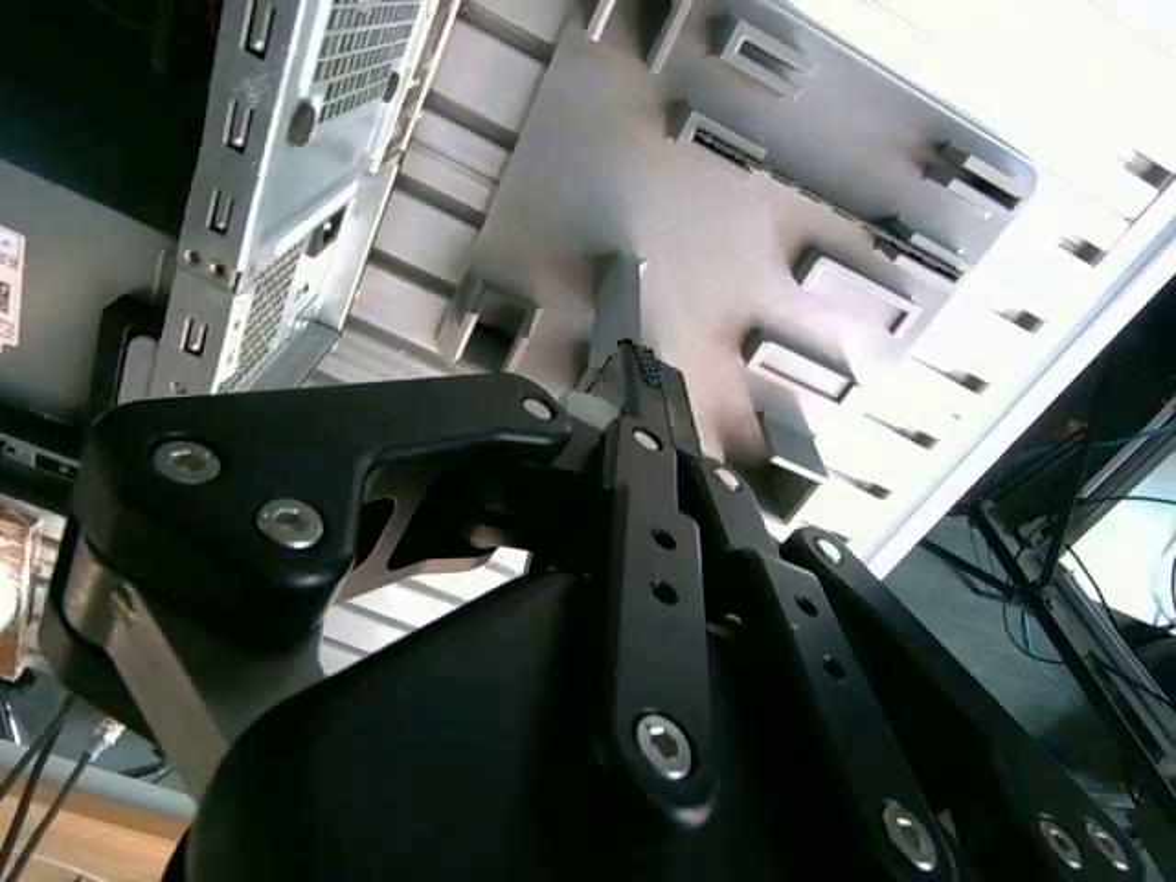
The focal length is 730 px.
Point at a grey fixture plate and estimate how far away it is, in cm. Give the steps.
Position in the image: (598, 182)
Edges: (521, 138), (938, 308)
Apparent span = sqrt((938 - 521)^2 + (308 - 138)^2) = 450 px
Physical span: about 21.4 cm
Depth = focal length * physical span / apparent span = 730 * 21.4 / 450 = 34.7 cm
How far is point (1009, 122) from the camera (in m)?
0.31
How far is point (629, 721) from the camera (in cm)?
6.6
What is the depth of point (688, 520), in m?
0.10
